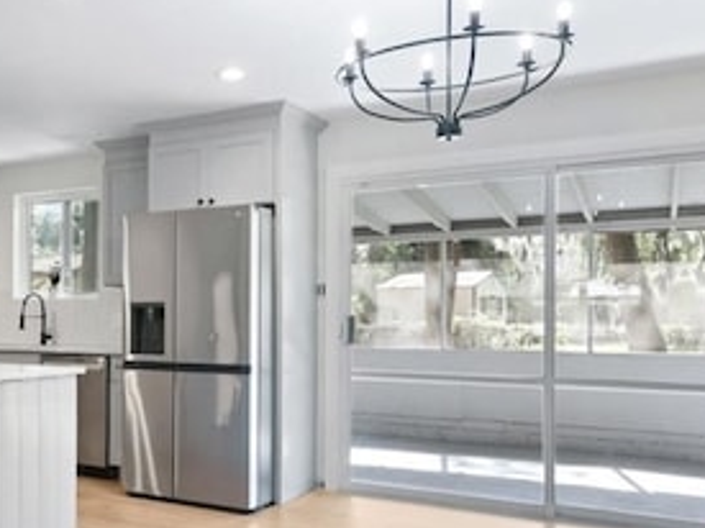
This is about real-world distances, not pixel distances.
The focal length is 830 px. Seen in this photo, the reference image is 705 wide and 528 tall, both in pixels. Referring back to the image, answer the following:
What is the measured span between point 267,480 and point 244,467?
10.2 inches

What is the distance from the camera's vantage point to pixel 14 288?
6552 millimetres

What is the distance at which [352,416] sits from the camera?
5593mm

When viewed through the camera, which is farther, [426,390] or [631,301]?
[426,390]

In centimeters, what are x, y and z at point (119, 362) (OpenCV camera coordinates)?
(-165, 70, 566)

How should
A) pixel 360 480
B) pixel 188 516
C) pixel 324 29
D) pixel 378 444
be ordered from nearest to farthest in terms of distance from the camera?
pixel 324 29, pixel 188 516, pixel 360 480, pixel 378 444

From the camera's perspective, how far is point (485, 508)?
5.13m

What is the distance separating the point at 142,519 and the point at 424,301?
266 cm

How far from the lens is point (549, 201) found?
5.23 m

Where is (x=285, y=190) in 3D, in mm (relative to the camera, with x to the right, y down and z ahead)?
(-428, -447, 5137)

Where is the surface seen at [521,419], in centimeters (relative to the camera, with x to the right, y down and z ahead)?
(130, 126, 714)

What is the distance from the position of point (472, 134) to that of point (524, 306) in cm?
117

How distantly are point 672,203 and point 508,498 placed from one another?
206cm

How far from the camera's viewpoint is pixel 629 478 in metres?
6.22

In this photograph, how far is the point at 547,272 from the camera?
5220 millimetres

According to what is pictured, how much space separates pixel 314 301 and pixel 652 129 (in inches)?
84.0

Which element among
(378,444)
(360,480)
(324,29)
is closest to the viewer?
(324,29)

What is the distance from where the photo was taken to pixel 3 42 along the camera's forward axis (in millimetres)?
3631

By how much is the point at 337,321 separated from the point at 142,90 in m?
1.95

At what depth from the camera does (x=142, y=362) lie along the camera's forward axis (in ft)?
16.8

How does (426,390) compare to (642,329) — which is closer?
(642,329)

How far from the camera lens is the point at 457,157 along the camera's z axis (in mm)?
5268
